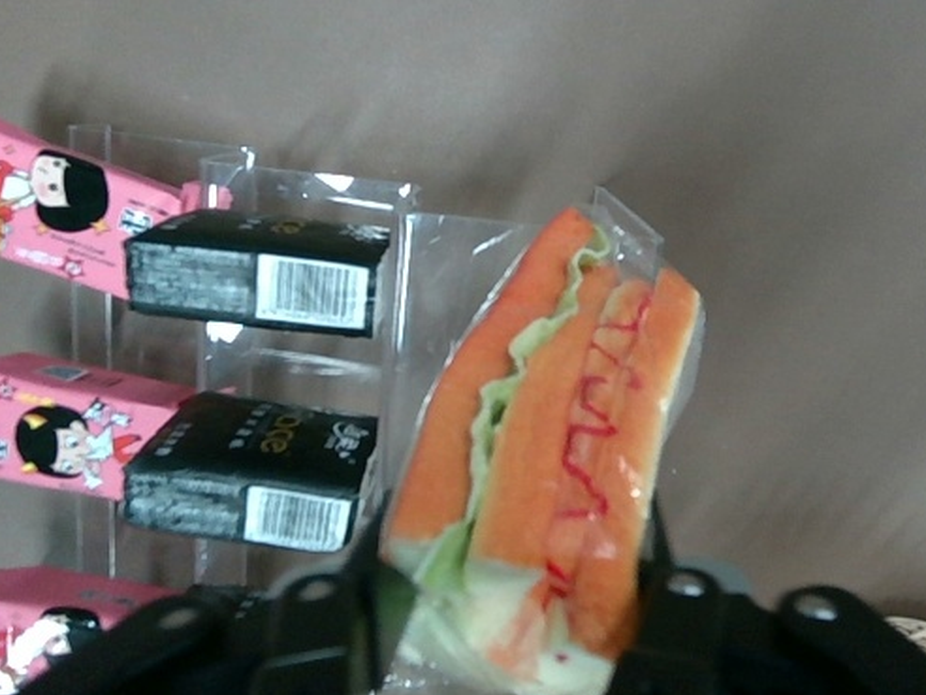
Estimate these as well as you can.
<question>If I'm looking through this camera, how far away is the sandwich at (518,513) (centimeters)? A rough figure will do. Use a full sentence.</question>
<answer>The sandwich at (518,513) has a depth from the camera of 13 cm.</answer>
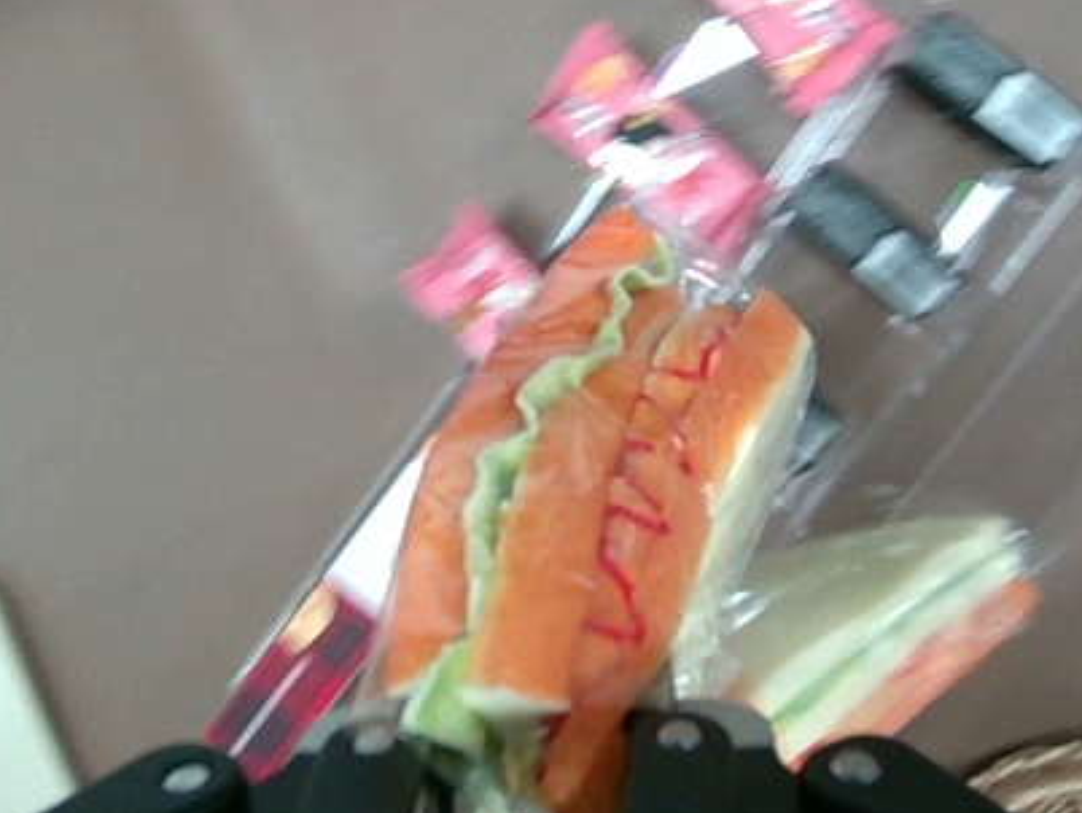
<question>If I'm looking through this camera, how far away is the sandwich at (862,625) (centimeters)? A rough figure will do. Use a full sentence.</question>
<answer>The sandwich at (862,625) has a depth from the camera of 35 cm.</answer>
